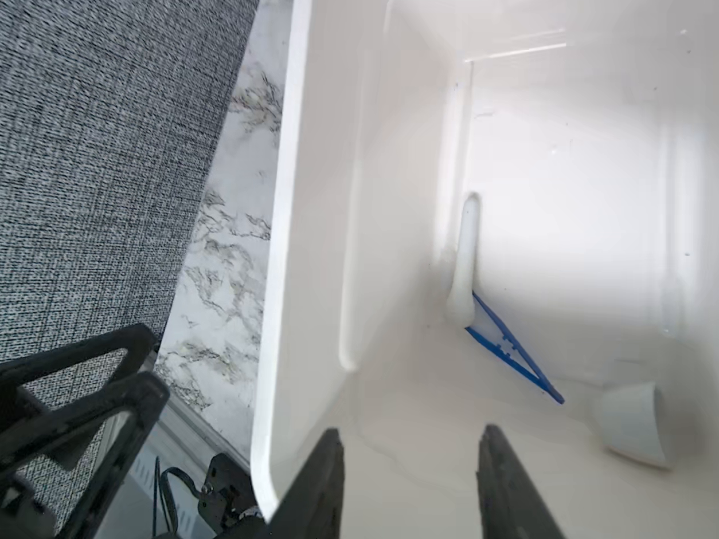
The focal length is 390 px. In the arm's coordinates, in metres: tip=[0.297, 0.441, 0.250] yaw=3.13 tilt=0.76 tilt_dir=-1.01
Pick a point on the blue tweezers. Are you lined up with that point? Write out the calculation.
Blue tweezers: pixel (535, 377)
Going straight down, the gripper lands at: (534, 344)
Error right in the picture ≈ 0.000 m
Error up in the picture ≈ -0.021 m
Picture right, in the arm's axes = (cos(yaw), sin(yaw)) = (cos(3.13), sin(3.13)) = (-1.000, 0.012)
Picture up, in the arm's axes = (-sin(yaw), cos(yaw)) = (-0.012, -1.000)
Move = error right × picture right + error up × picture up = 0.000 × (-1.000, 0.012) + (-0.021) × (-0.012, -1.000) = (0.000, 0.021) m
New position = tip + move = (0.297, 0.441) + (0.000, 0.021) = (0.297, 0.462) m
Length of the move = √(0.000² + 0.021²) = 0.021 m
Lined up (within 0.02 m)? 0.021 ≥ 0.02, so no
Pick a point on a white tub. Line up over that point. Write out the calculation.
White tub: pixel (639, 71)
Going straight down, the gripper lands at: (534, 344)
Error right in the picture ≈ 0.085 m
Error up in the picture ≈ 0.188 m
Picture right, in the arm's axes = (cos(yaw), sin(yaw)) = (cos(3.13), sin(3.13)) = (-1.000, 0.012)
Picture up, in the arm's axes = (-sin(yaw), cos(yaw)) = (-0.012, -1.000)
Move = error right × picture right + error up × picture up = 0.085 × (-1.000, 0.012) + 0.188 × (-0.012, -1.000) = (-0.087, -0.187) m
New position = tip + move = (0.297, 0.441) + (-0.087, -0.187) = (0.210, 0.254) m
Length of the move = √((-0.087)² + (-0.187)²) = 0.206 m
Already lined up (within 0.02 m)? 0.206 ≥ 0.02, so no
